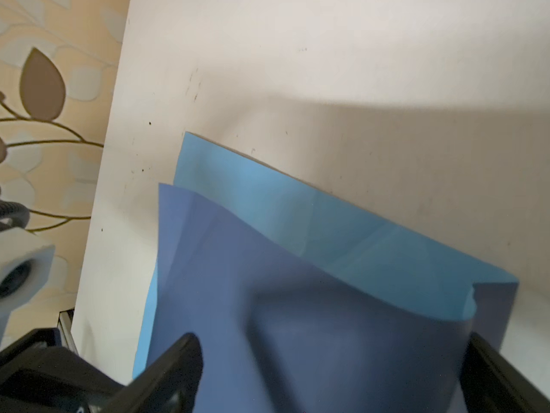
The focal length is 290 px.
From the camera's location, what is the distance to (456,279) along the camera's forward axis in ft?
0.40

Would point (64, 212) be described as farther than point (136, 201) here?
Yes

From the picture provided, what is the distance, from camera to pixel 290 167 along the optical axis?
7.94 inches

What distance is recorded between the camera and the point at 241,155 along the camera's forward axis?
246 millimetres

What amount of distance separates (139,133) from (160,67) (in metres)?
0.09

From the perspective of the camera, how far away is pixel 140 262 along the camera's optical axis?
40.8 centimetres

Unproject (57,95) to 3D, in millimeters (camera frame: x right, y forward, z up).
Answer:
(-375, 583, 188)

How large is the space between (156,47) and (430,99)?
1.339 ft

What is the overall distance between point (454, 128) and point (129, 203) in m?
0.43

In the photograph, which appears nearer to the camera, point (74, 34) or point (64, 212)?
point (74, 34)

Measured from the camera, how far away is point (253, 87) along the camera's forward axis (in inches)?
9.44

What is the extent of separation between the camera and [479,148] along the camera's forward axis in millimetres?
114

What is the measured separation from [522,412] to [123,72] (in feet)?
2.01

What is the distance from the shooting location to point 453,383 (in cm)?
8.4

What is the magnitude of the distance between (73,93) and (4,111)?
9.5 cm

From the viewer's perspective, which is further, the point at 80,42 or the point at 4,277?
the point at 80,42

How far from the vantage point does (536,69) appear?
0.10m

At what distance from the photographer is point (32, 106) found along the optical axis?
0.57m

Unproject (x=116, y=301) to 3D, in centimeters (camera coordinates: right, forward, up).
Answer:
(-21.2, 46.1, -12.1)

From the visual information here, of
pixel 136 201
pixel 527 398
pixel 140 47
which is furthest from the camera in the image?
pixel 140 47

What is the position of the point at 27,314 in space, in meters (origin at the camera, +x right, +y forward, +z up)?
(-0.452, 0.659, -0.186)

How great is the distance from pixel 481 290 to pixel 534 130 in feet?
0.22

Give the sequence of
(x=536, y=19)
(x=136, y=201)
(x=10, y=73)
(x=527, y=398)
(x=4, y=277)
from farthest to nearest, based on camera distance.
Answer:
(x=10, y=73)
(x=136, y=201)
(x=4, y=277)
(x=536, y=19)
(x=527, y=398)
